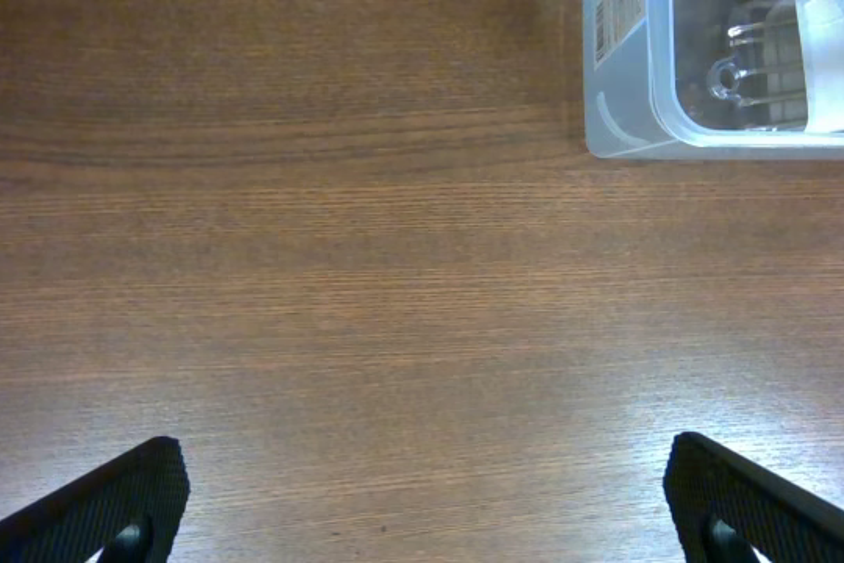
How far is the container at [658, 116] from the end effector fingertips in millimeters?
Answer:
Right now, the container is 157 millimeters from the gripper tips.
